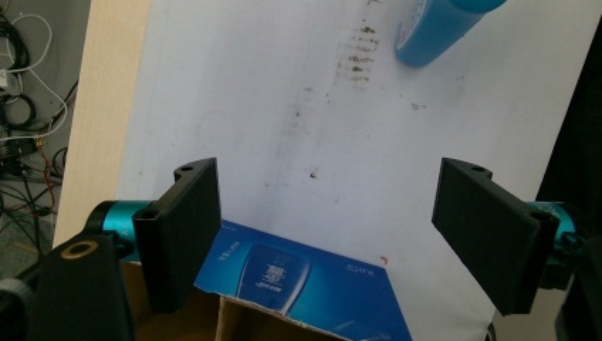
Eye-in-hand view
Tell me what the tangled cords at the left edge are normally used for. Carrying power or data
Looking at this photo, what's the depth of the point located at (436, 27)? about 9.4in
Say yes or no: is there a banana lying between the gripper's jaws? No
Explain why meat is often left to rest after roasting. Resting helps the meat keep its juices when it is cut.
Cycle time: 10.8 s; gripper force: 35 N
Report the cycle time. 10.8 s
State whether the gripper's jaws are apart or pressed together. Apart
